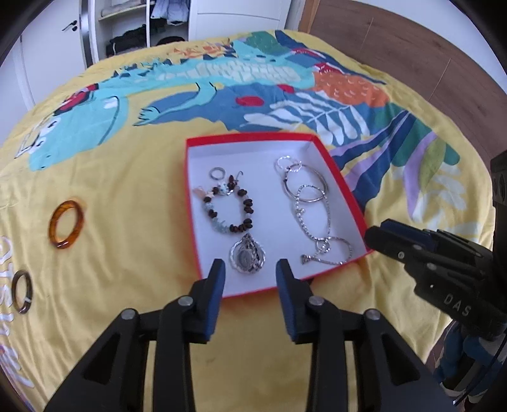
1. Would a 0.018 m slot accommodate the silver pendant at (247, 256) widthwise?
no
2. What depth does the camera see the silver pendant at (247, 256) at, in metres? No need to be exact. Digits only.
0.21
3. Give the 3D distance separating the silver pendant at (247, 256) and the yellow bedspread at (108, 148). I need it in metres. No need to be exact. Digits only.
0.30
